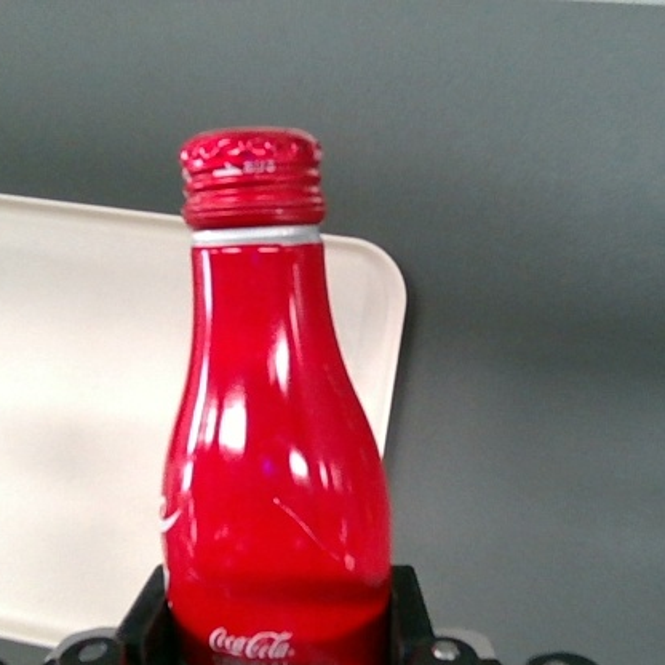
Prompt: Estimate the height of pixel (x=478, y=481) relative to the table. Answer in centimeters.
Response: Approximately 0.0 cm

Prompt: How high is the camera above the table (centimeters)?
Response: Approximately 36.6 cm

